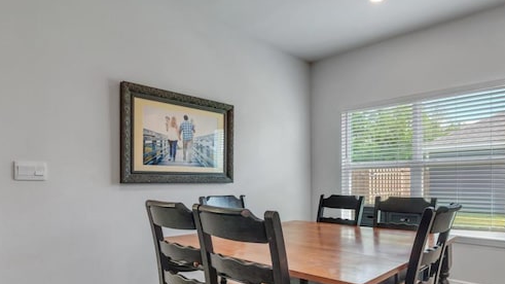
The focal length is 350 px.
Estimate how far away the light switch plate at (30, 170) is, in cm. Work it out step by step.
Edges: (13, 170), (47, 170)
True size: about 22.3 cm
Apparent size = 47 - 13 = 34 px
Distance from the camera = focal length * true size / apparent size = 350 * 22.3 / 34 = 229.6 cm
